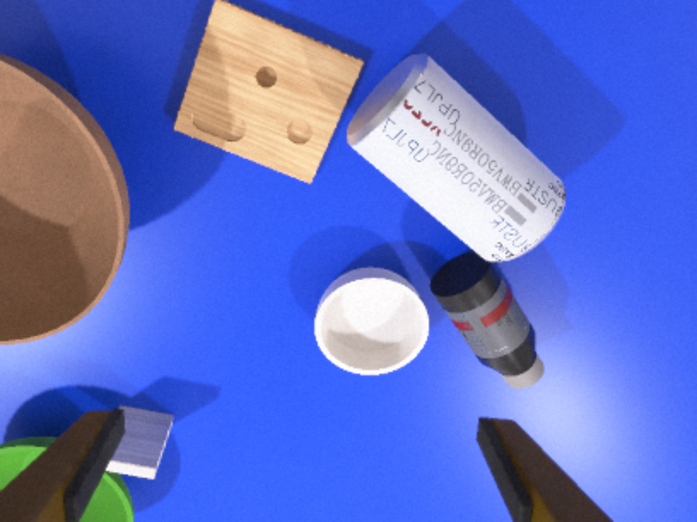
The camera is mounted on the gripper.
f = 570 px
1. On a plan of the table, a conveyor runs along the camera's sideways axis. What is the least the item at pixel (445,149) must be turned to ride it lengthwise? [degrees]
42°.
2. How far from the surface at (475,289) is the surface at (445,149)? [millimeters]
105 mm.
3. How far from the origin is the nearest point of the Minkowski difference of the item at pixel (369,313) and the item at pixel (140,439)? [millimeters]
144 mm.
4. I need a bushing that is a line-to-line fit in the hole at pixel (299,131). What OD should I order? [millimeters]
16 mm.
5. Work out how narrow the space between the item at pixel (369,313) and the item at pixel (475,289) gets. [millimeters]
9 mm.
